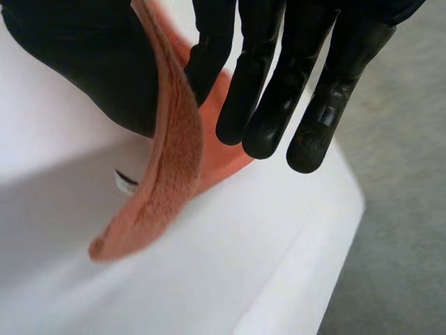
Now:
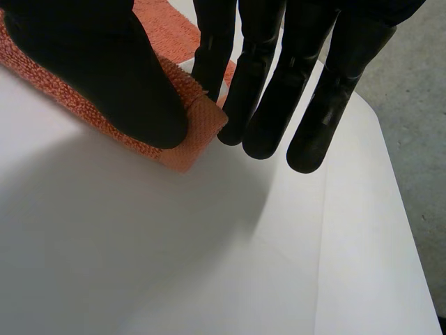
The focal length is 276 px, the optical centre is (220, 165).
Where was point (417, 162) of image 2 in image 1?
[383, 254]
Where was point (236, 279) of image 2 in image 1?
[207, 302]
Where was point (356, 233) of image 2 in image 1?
[282, 298]
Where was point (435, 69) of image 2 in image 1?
[421, 195]
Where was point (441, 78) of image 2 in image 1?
[423, 204]
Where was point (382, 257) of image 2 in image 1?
[292, 317]
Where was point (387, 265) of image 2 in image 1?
[292, 322]
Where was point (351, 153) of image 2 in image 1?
[313, 243]
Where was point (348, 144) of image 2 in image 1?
[315, 235]
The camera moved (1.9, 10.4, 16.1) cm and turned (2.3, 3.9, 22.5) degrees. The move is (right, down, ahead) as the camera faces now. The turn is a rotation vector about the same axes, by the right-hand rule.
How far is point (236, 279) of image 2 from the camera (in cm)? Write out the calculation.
In image 1: (207, 302)
Lens distortion: small
Corrected for the turn = (207, 302) rotated by (-2.3, -3.9, -22.5) degrees = (245, 314)
Disparity in y = 314 - 279 = 35 px
Pixels from centre = 314 - 165 = 149 px
Depth = (focal length * move down - pixels from centre * move ahead) / disparity = (276 * 10.4 - 149 * 16.1) / 35 = (2870.4 - 2398.9) / 35 = 471.5 / 35 = 13.5 cm
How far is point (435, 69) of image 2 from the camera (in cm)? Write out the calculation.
In image 1: (421, 195)
Lens distortion: small
Corrected for the turn = (421, 195) rotated by (-2.3, -3.9, -22.5) degrees = (392, 132)
Disparity in y = 132 - 69 = 63 px
Pixels from centre = 132 - 165 = -33 px
Depth = (focal length * move down - pixels from centre * move ahead) / disparity = (276 * 10.4 - (-33) * 16.1) / 63 = (2870.4 - (-531.3)) / 63 = 3401.7 / 63 = 54.0 cm
